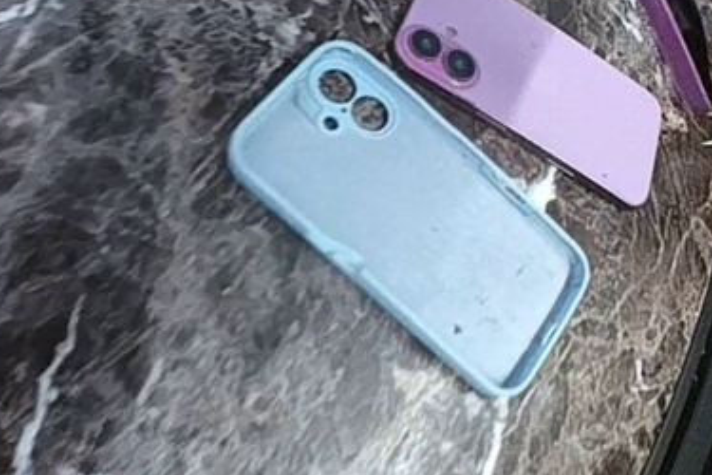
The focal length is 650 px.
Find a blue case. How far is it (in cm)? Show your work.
Position in the image: (412, 213)
Endpoints: (274, 90), (555, 338)
Apparent size = sqrt((555 - 274)^2 + (338 - 90)^2) = 375 px
Real size ≈ 15.4 cm
Depth = focal length * real size / apparent size = 650 * 15.4 / 375 = 26.7 cm
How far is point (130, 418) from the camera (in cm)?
21.1
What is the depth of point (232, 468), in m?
0.213
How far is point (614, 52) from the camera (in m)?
0.317
